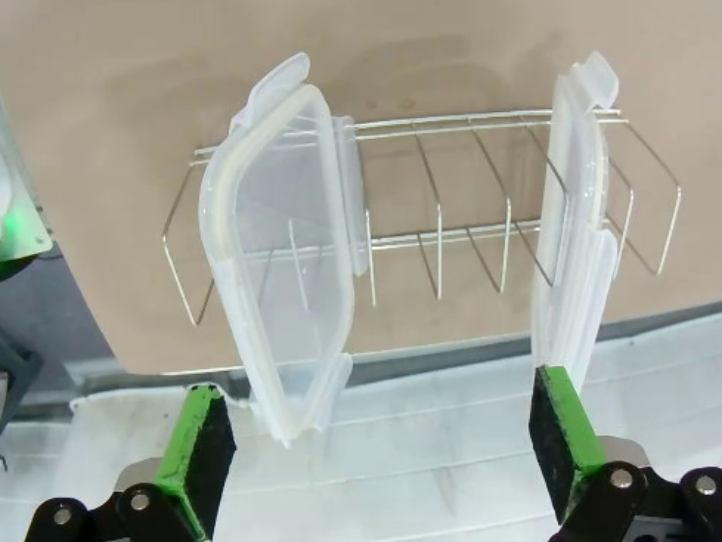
* **pixel (247, 50) observed depth:** 12.5 inches
* **farther object (pixel (25, 248) | pixel (516, 2)):** pixel (25, 248)
* **range pixel (505, 188) to pixel (606, 337):** 62.0 inches
* **distance from camera to pixel (505, 188):** 15.0 inches
* **farther object (pixel (157, 319) | pixel (606, 337)):** pixel (606, 337)
* **camera range to pixel (696, 449):** 52.6 inches
